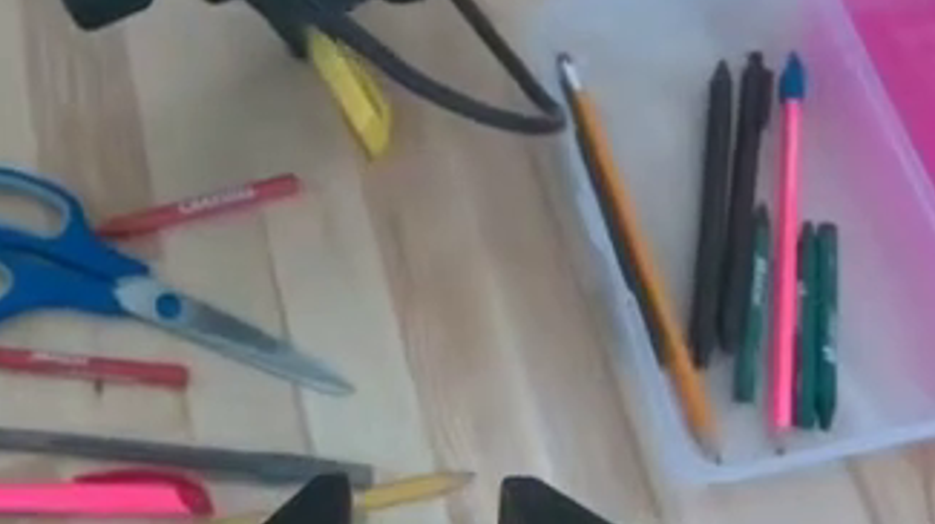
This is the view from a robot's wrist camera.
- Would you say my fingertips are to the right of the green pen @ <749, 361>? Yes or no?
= No.
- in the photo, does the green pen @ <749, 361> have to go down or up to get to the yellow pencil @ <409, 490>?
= down
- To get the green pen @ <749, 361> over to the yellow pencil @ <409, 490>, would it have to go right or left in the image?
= left
